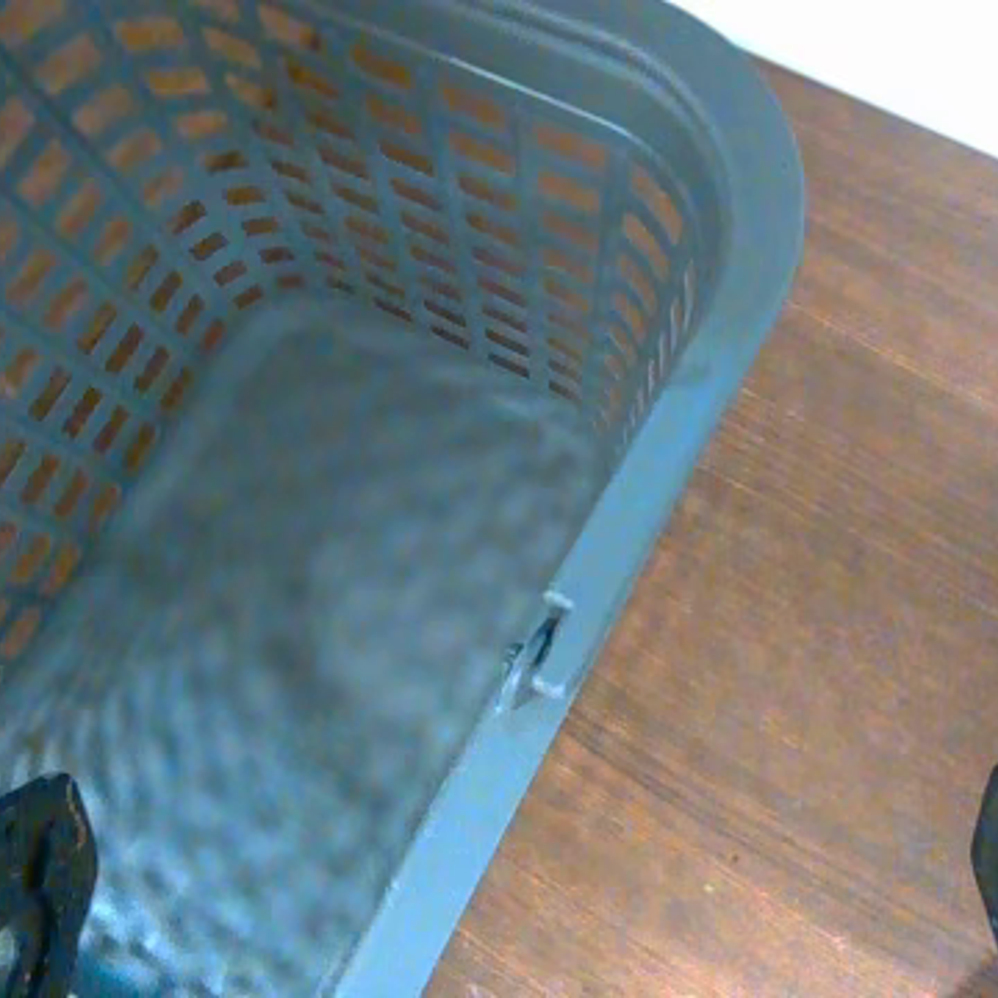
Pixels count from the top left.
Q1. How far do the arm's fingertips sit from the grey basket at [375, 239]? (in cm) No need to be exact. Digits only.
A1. 37

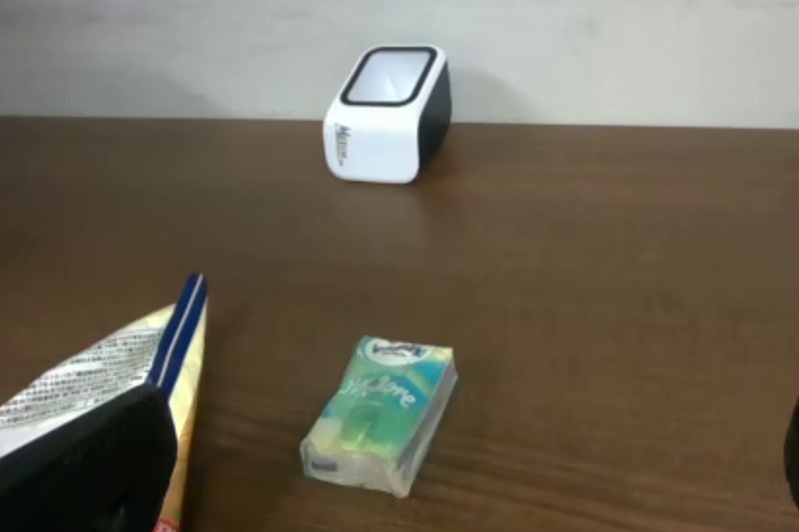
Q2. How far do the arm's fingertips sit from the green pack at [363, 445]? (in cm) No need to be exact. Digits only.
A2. 20

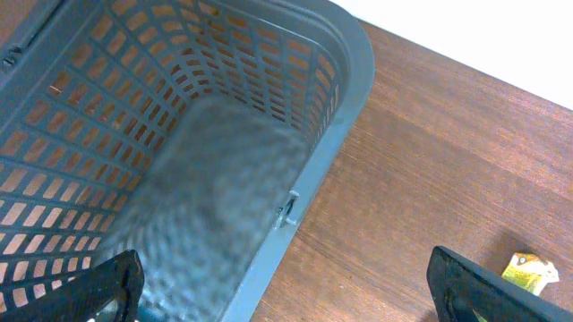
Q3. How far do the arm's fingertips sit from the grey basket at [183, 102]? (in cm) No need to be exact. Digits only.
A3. 44

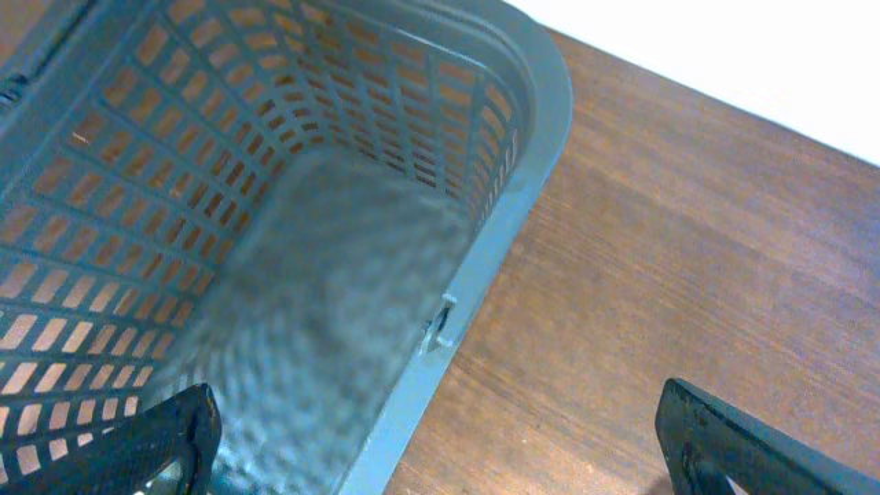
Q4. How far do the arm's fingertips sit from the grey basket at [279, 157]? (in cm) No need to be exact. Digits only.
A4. 44

